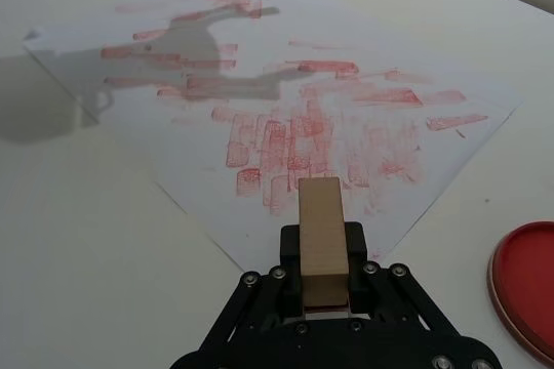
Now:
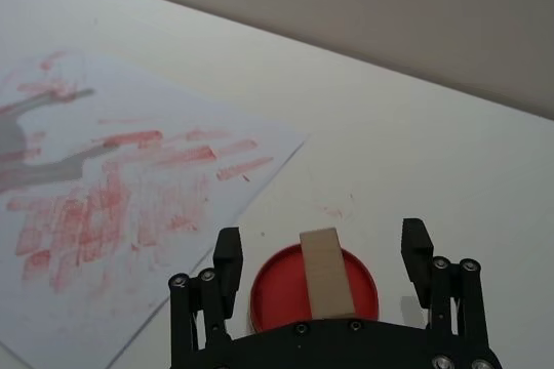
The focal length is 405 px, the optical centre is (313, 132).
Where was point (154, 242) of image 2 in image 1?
[367, 184]
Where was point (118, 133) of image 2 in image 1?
[311, 59]
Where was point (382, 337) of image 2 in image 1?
on the gripper
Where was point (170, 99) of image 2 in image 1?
[361, 32]
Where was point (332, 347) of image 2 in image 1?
on the gripper
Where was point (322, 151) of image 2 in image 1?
[543, 119]
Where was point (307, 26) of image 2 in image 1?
out of view
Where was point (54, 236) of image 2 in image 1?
[262, 155]
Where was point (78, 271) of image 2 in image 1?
[291, 197]
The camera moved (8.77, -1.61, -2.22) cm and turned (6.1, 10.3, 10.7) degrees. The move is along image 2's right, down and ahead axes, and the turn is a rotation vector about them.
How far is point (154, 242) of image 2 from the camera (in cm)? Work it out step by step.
In image 1: (367, 184)
Lens distortion: small
Without the rotation = (367, 184) rotated by (-6.1, -10.3, -10.7) degrees = (307, 223)
Disparity in x = 307 - 154 = 153 px
Pixels from centre = 307 - 313 = -6 px
Depth = (focal length × move right - pixels from centre × move ahead) / disparity = (405 × 8.77 - (-6) × (-2.22)) / 153 = (3551.85 - 13.32) / 153 = 3538.53 / 153 = 23.1 cm
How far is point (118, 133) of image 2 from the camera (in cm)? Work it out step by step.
In image 1: (311, 59)
Lens distortion: small
Without the rotation = (311, 59) rotated by (-6.1, -10.3, -10.7) degrees = (228, 110)
Disparity in x = 228 - 118 = 110 px
Pixels from centre = 228 - 313 = -85 px
Depth = (focal length × move right - pixels from centre × move ahead) / disparity = (405 × 8.77 - (-85) × (-2.22)) / 110 = (3551.85 - 188.7) / 110 = 3363.15 / 110 = 30.6 cm
